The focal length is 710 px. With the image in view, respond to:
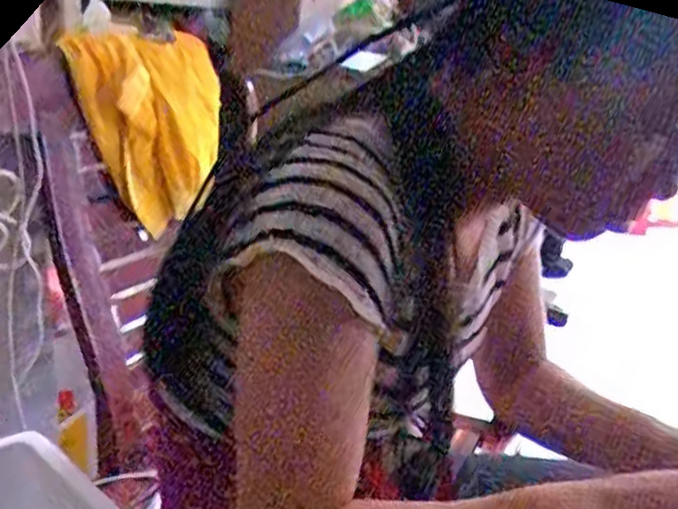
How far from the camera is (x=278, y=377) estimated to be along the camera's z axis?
20.04 inches

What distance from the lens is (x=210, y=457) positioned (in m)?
0.60

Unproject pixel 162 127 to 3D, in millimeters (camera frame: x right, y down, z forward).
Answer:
(-261, -188, 1046)

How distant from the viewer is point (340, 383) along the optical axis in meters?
0.47

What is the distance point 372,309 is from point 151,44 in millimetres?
785

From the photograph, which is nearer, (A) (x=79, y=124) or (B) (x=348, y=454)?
(B) (x=348, y=454)

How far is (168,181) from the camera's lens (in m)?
1.06

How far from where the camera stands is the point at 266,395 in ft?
1.73

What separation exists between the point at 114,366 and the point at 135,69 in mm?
428

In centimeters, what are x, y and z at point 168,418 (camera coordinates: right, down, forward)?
(-15.4, 14.8, 63.8)

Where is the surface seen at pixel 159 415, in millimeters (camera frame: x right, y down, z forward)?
(-166, 148, 651)

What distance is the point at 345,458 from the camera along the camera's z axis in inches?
19.06

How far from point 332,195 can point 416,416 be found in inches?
8.94

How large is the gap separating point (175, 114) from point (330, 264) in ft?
2.30

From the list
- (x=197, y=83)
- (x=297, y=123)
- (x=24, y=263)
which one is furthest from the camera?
(x=197, y=83)

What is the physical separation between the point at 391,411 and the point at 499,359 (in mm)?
176

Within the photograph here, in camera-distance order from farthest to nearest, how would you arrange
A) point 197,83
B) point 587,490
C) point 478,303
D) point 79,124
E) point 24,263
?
1. point 197,83
2. point 79,124
3. point 24,263
4. point 478,303
5. point 587,490

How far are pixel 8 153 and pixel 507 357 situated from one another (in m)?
0.61

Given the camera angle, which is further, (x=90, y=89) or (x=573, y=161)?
(x=90, y=89)

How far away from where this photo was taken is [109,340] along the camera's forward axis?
3.245 ft

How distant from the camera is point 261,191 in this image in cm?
51.6

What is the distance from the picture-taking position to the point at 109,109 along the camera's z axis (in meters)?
1.00

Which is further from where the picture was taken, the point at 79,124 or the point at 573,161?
the point at 79,124
